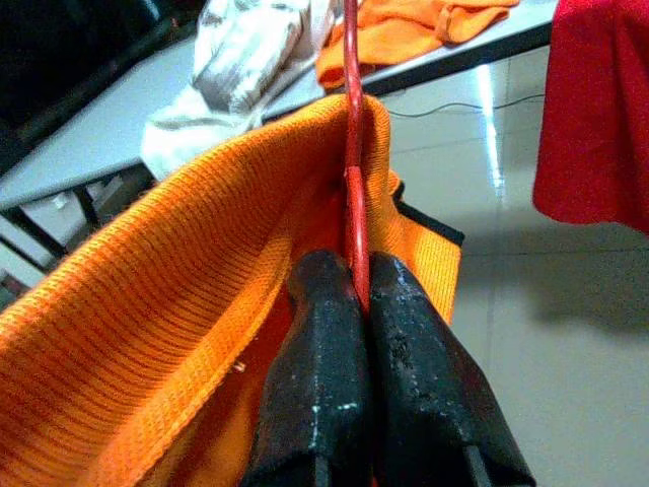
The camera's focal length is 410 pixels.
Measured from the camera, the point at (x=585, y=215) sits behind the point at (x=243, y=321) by 35.8 cm.
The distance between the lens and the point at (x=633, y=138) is 36.6 cm.
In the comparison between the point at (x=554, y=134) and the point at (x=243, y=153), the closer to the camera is the point at (x=243, y=153).
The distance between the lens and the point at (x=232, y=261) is 9.4 cm.
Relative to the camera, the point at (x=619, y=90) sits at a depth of 34.5 cm.
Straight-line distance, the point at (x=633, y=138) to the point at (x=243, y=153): 41.6 cm.
